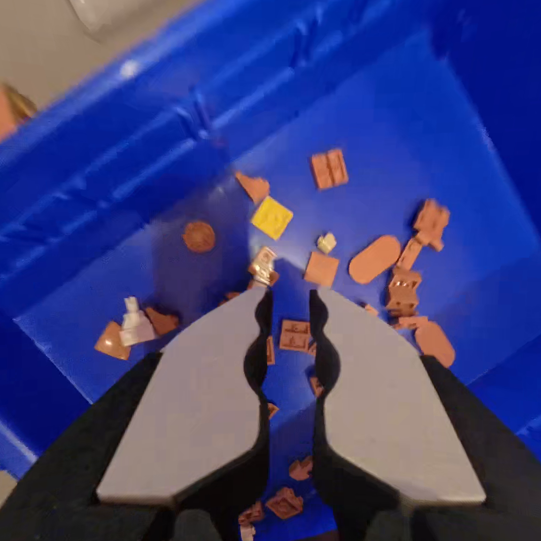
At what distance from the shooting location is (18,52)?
0.199 meters

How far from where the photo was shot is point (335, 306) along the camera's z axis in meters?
0.112

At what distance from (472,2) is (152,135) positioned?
0.509 ft

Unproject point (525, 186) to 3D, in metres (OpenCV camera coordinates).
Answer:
(0.139, -0.044, 0.205)

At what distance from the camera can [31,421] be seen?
0.167 metres

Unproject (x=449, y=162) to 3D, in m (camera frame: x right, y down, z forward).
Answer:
(0.099, -0.058, 0.211)

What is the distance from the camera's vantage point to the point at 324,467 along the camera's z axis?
0.221 feet

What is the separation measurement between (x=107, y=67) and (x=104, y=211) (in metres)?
0.066

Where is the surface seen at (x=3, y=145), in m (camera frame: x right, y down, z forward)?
(-0.066, -0.030, 0.103)

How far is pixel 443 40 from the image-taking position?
0.654 feet

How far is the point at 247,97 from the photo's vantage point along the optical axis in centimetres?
15.4

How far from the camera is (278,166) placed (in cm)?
20.5

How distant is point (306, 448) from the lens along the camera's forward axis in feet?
0.699

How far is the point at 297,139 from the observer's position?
205 millimetres
